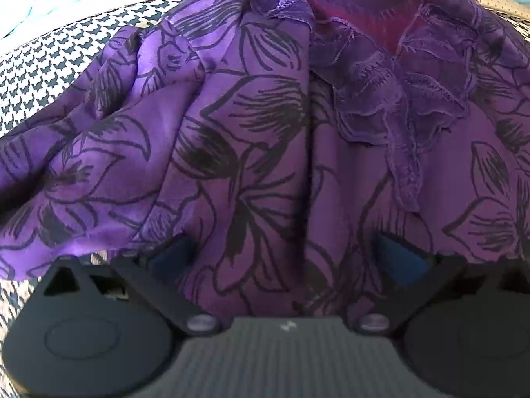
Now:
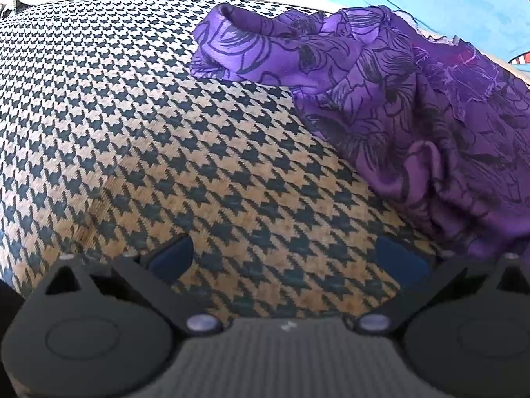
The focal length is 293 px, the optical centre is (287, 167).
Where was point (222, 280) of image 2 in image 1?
out of view
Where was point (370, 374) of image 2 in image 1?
on the gripper
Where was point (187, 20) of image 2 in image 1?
[22, 97]
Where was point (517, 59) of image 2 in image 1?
out of view
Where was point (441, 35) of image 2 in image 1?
out of view
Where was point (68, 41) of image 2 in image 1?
out of view
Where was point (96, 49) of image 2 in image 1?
out of view
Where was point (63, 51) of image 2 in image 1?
out of view
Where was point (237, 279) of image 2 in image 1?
out of view
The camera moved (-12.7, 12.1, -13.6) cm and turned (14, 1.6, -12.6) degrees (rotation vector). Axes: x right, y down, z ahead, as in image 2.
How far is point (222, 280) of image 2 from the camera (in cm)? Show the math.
In image 1: out of view, so can't triangulate
Estimated depth ~ 15.3 cm
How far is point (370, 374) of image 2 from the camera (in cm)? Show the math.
In image 1: it moves with the camera, so can't triangulate
Estimated depth ~ 4.4 cm
